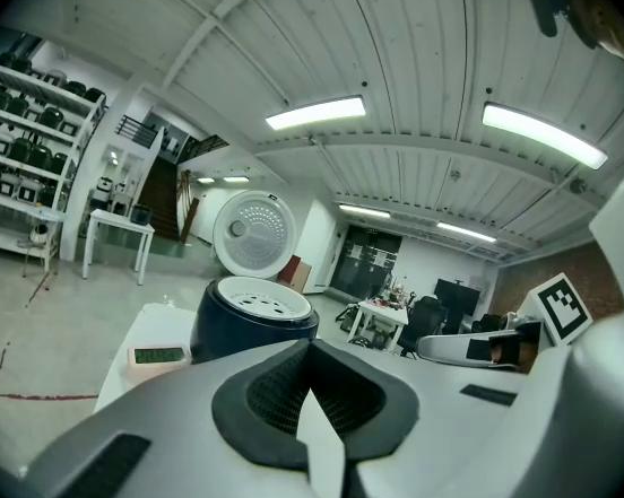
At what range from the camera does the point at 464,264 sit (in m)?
3.77

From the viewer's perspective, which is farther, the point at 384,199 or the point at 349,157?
the point at 384,199

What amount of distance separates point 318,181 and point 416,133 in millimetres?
2384

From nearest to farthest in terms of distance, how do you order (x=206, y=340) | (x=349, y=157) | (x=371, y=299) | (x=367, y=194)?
(x=206, y=340) → (x=371, y=299) → (x=349, y=157) → (x=367, y=194)

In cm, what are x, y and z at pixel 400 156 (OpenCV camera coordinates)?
(130.3, -137.4, 219.9)

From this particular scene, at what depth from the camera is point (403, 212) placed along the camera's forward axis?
3.52m

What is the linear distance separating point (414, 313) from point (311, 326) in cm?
262.3

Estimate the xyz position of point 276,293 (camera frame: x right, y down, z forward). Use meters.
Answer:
(-0.096, 0.119, 0.447)

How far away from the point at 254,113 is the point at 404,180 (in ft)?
8.89

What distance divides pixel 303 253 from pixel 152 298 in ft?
9.79

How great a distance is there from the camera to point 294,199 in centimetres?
396.2

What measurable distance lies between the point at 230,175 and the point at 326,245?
3.49 m

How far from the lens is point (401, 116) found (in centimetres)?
153.9

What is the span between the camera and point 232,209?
1.413 feet

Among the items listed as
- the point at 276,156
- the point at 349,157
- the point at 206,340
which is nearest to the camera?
the point at 206,340

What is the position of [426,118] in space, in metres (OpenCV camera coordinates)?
(1.240, -1.433, 1.398)

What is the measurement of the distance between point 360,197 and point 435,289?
3167 mm

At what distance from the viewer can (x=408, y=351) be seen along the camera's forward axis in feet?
6.02

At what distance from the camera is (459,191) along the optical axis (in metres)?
2.26

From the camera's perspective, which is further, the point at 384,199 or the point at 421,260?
the point at 421,260

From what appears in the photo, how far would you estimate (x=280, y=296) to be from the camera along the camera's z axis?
0.44 meters

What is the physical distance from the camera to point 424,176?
2.38m

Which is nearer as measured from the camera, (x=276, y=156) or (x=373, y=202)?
(x=276, y=156)
